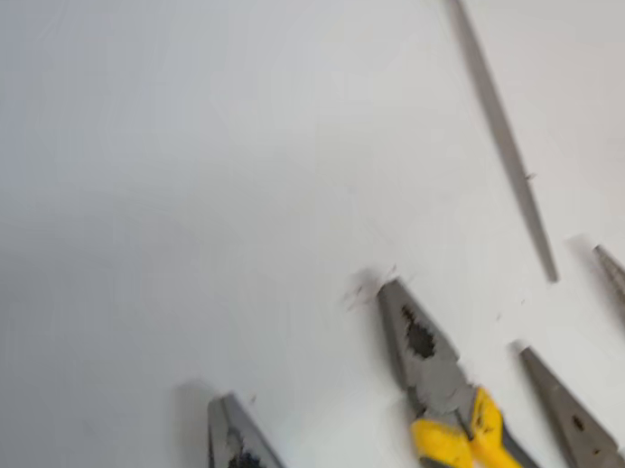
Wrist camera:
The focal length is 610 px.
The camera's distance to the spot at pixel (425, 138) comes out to 0.300 meters.
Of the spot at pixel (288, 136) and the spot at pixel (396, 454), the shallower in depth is the spot at pixel (396, 454).
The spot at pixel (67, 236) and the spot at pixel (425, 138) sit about 0.151 meters from each other.
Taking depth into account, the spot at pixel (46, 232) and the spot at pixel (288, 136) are 0.095 meters apart.
